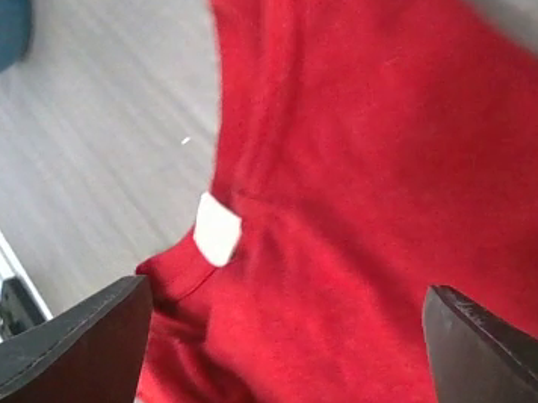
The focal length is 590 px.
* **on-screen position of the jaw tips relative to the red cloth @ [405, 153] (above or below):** below
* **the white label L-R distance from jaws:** 1.1 inches left
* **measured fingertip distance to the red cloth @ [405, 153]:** 2.1 inches
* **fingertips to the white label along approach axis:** 2.7 inches
